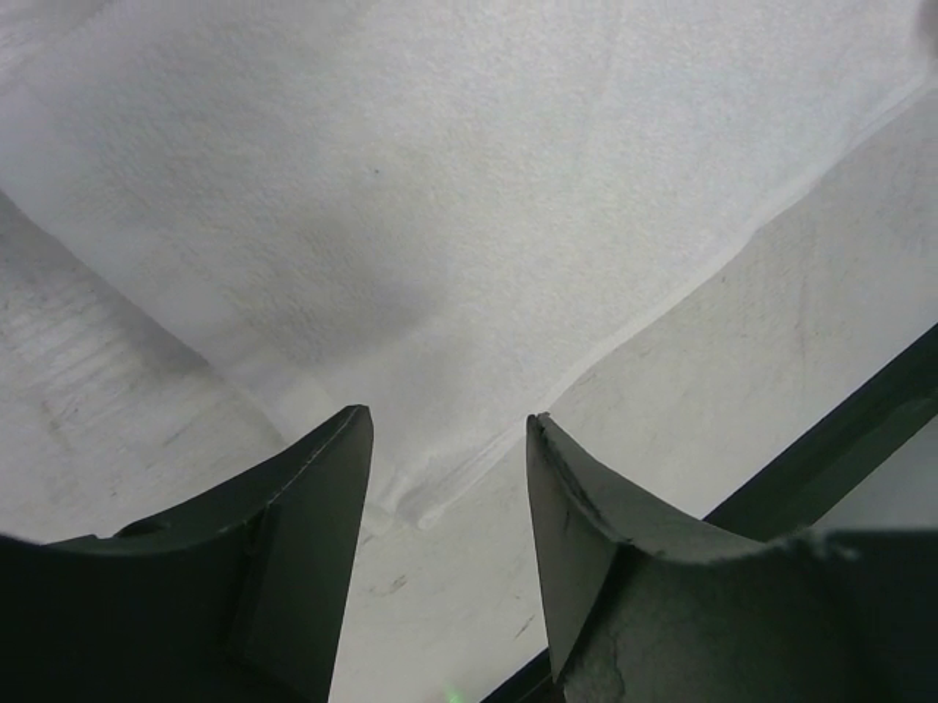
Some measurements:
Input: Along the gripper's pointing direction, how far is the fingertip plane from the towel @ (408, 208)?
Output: about 5.9 cm
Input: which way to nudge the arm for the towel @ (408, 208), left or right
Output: left
